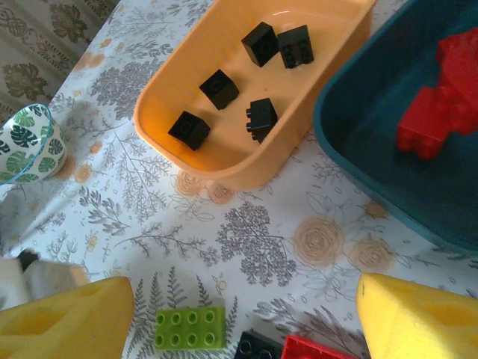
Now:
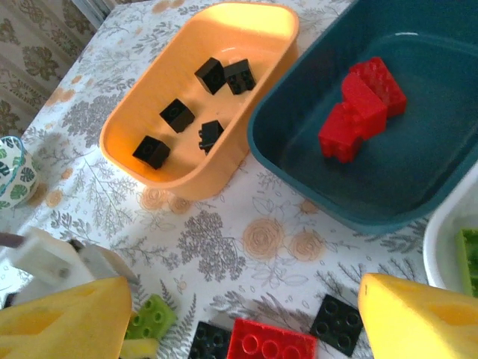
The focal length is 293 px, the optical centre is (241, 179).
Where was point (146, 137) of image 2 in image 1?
[184, 113]
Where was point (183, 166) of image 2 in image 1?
[225, 149]
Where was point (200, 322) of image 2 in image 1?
[244, 333]
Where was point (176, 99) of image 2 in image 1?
[219, 71]
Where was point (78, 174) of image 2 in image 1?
[107, 149]
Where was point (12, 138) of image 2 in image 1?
[40, 106]
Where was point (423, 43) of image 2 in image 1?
out of view
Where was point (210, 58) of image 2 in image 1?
[261, 23]
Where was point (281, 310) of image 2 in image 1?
[338, 328]
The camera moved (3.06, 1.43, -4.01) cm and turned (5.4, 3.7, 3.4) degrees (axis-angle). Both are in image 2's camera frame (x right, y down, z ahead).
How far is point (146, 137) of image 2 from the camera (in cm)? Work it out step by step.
Same point in image 1: (184, 113)
Lens distortion: small
Corrected for the turn = (184, 113) rotated by (-5.4, -3.7, -3.4) degrees = (162, 145)
Disparity in x = 162 - 146 = 16 px
Pixels from centre = 162 - 241 = -79 px
Depth = (focal length × move right - pixels from centre × move ahead) / disparity = (293 × 3.06 - (-79) × (-4.01)) / 16 = (896.58 - 316.79) / 16 = 579.79 / 16 = 36.2 cm
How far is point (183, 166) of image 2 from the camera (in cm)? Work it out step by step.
Same point in image 1: (225, 149)
Lens distortion: small
Corrected for the turn = (225, 149) rotated by (-5.4, -3.7, -3.4) degrees = (205, 178)
Disparity in x = 205 - 183 = 22 px
Pixels from centre = 205 - 241 = -36 px
Depth = (focal length × move right - pixels from centre × move ahead) / disparity = (293 × 3.06 - (-36) × (-4.01)) / 22 = (896.58 - 144.36) / 22 = 752.22 / 22 = 34.2 cm
